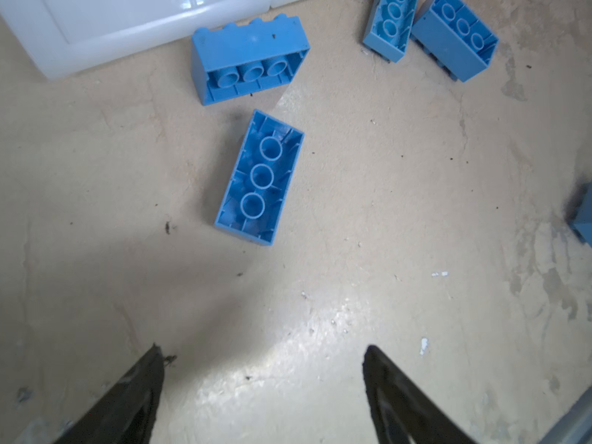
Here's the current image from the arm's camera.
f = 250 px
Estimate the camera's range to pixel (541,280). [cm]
24 cm
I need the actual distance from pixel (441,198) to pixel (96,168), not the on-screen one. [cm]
24 cm
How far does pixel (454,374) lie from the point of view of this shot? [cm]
20 cm
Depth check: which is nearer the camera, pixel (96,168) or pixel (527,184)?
Pixel (96,168)
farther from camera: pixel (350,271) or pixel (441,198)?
Pixel (441,198)
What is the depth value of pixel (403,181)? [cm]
20 cm
